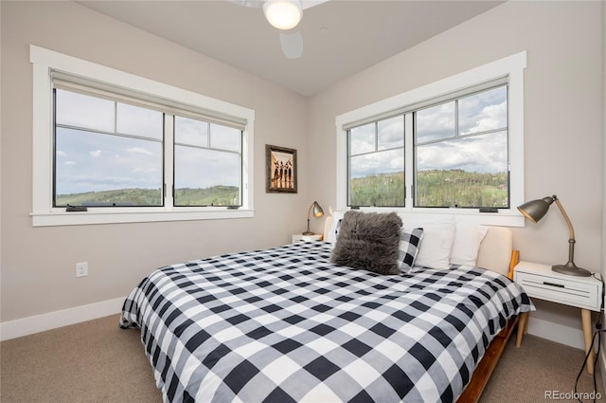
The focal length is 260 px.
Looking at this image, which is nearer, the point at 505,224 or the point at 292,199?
the point at 505,224

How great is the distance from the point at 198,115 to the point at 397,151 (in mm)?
2399

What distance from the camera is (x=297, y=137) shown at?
407 centimetres

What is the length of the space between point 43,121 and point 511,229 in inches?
159

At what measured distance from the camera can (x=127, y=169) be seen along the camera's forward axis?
270 cm

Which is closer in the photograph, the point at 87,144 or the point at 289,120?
the point at 87,144

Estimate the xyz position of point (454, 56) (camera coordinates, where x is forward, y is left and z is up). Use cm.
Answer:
(259, -149, 142)

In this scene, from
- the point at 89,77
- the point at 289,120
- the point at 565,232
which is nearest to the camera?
the point at 565,232

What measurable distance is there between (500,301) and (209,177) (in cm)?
305

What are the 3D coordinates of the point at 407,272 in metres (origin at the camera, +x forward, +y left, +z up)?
(1.94, -0.77, -0.52)

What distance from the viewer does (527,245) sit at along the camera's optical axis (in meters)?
2.18

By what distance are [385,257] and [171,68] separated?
2887 mm

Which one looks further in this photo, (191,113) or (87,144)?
(191,113)

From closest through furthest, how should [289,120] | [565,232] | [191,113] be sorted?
[565,232], [191,113], [289,120]

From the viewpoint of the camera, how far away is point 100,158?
256 cm

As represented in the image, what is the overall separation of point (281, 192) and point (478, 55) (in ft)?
8.81

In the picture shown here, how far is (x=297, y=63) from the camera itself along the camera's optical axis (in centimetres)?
321

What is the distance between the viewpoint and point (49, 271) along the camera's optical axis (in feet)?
7.31

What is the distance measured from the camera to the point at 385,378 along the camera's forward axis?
0.82 m

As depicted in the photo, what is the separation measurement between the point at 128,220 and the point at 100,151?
0.71 m

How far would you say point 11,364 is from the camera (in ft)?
5.67

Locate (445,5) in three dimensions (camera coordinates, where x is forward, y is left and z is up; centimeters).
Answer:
(229, -123, 169)

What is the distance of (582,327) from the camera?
1862 mm
